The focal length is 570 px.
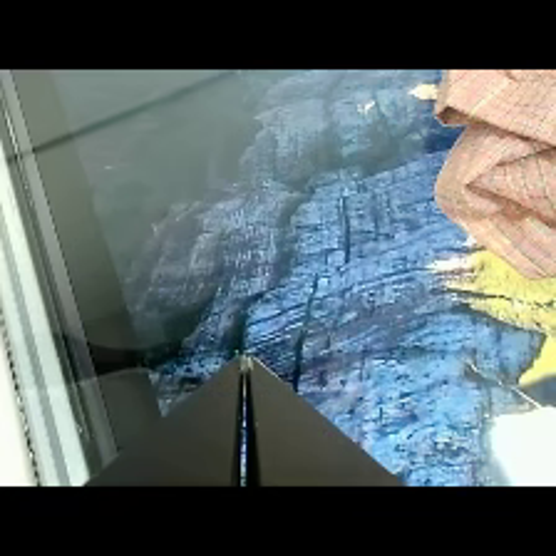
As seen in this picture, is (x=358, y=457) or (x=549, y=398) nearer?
(x=358, y=457)

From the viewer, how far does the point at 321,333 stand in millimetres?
449

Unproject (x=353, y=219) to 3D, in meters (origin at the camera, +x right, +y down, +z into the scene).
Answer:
(0.096, -0.076, 0.484)

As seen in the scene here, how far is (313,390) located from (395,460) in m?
0.08

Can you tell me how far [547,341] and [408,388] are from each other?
0.11m

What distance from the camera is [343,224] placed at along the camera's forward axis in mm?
482

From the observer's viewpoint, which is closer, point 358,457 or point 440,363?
point 358,457

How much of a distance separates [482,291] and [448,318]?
3.6 centimetres

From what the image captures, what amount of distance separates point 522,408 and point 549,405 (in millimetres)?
19

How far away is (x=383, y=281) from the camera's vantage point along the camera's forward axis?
0.47m

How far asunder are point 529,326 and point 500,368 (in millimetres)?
42

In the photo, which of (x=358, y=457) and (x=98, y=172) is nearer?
(x=358, y=457)

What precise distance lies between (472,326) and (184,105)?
12.59 inches

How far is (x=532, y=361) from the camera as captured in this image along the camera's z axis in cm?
43.0

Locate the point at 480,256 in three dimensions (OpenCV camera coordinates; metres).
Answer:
(0.194, -0.042, 0.463)

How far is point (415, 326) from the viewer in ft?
1.48

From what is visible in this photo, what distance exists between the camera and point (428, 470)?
0.41 meters

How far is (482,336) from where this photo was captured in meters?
0.44

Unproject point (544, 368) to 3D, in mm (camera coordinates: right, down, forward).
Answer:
(227, 45, 427)

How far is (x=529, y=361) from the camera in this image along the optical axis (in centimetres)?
43.0

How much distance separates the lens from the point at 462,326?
0.45 m
